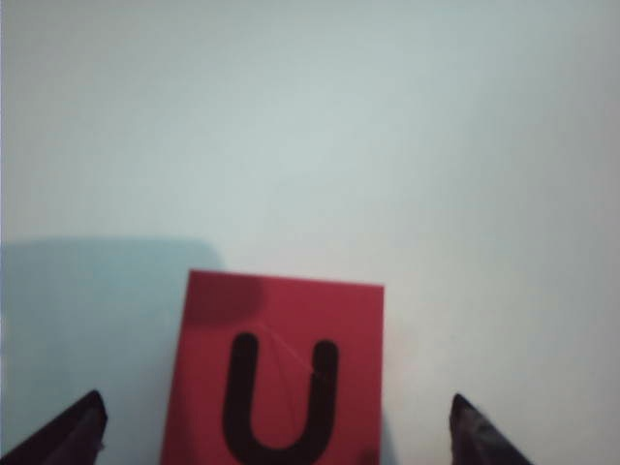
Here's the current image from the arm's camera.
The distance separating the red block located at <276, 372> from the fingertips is 0.4 inches.
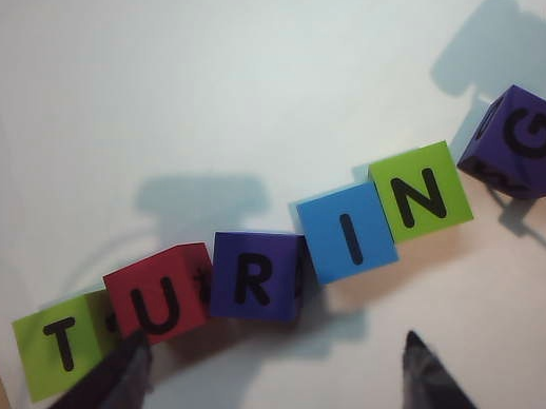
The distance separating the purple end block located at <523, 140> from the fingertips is 9.2 inches.
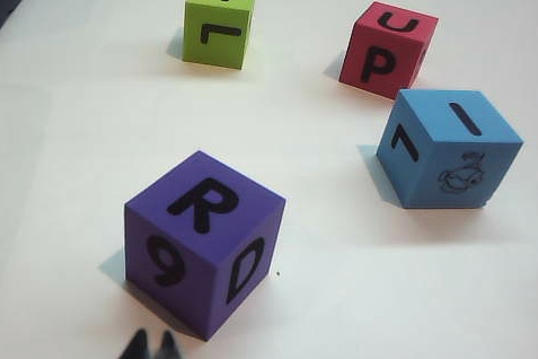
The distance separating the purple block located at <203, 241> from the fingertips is 4.2 inches.
